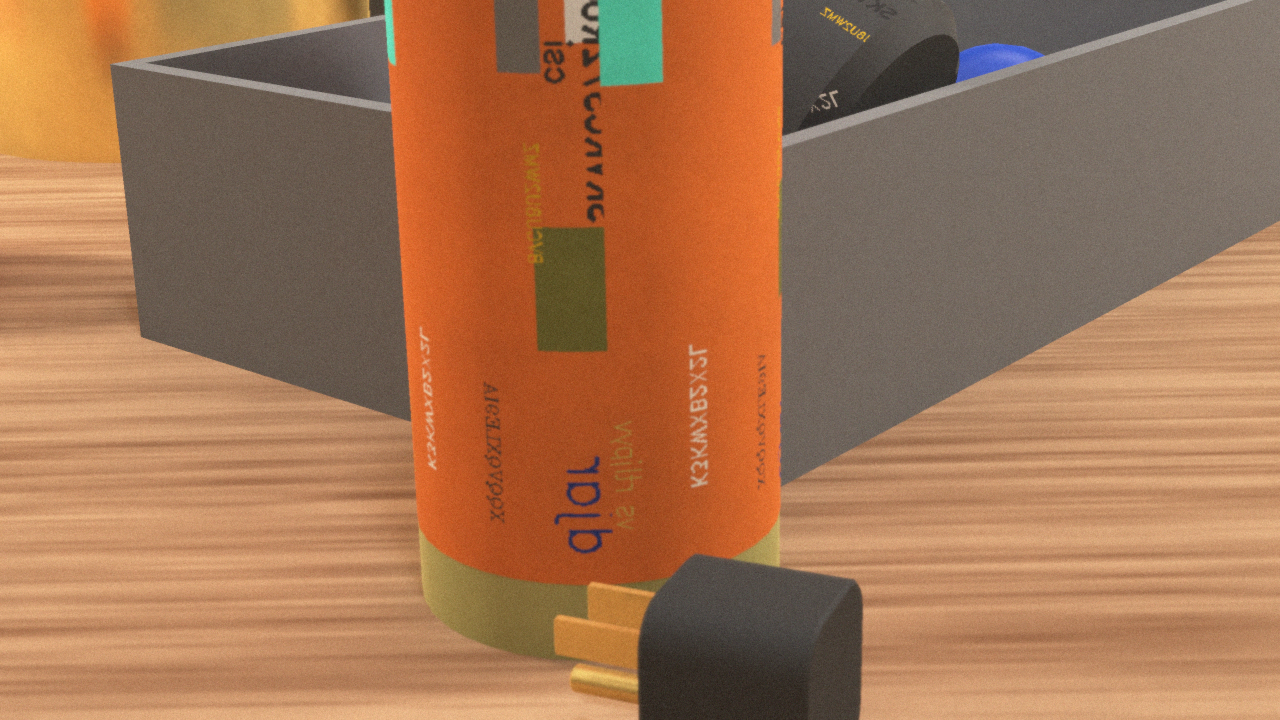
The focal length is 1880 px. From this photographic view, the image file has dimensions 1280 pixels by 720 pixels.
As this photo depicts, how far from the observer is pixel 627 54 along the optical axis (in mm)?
301

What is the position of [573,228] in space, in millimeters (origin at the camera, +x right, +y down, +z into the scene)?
(-11, -22, 309)

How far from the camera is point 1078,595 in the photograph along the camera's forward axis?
356 millimetres

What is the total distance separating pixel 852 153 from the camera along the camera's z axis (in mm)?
404

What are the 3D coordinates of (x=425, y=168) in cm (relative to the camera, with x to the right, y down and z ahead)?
(-3.6, -3.2, 31.9)

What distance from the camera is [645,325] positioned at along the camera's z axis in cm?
31.6

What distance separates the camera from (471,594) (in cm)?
34.1

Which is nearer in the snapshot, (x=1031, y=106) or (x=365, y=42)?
(x=1031, y=106)

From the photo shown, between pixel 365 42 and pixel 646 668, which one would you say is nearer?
pixel 646 668

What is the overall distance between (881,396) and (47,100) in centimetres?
40.8

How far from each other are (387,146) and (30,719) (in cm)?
16.1

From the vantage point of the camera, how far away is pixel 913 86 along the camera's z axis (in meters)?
0.466

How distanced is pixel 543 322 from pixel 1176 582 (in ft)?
0.447

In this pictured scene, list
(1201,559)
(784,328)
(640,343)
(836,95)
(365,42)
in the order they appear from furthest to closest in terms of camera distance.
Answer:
(365,42), (836,95), (784,328), (1201,559), (640,343)

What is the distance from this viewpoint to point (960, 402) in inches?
17.91

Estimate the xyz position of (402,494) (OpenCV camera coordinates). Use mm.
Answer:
(-52, 29, 408)

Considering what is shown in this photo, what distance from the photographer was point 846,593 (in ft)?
0.950

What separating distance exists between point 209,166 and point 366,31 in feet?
0.300

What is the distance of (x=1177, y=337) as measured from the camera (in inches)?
19.58

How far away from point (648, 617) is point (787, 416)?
0.413 feet

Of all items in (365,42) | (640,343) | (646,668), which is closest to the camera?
(646,668)

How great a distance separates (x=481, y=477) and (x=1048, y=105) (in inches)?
8.14

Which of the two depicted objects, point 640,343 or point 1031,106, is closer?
point 640,343
